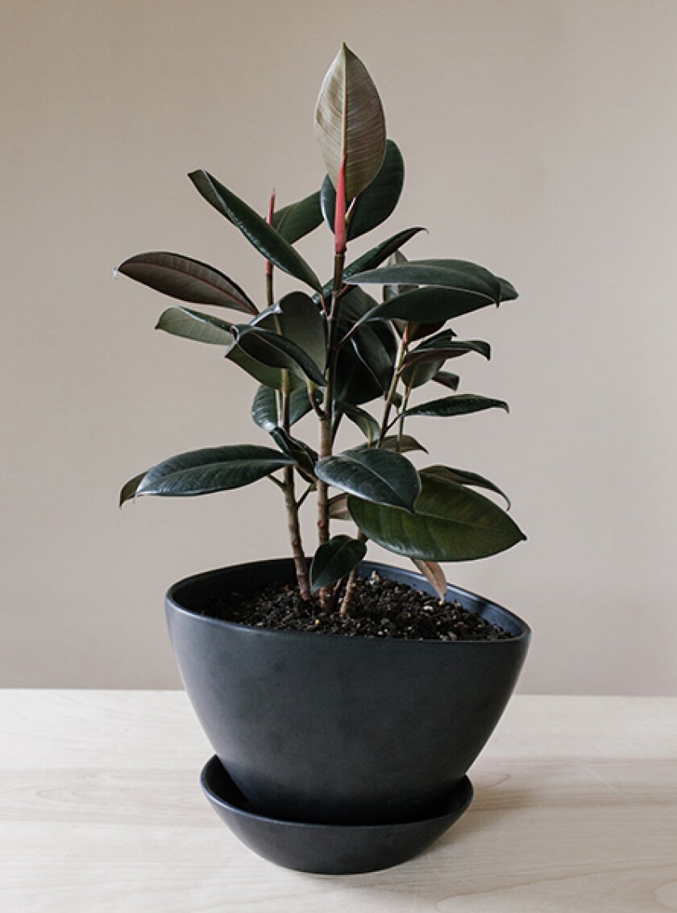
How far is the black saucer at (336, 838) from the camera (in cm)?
66.2
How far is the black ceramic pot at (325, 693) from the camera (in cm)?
62.9
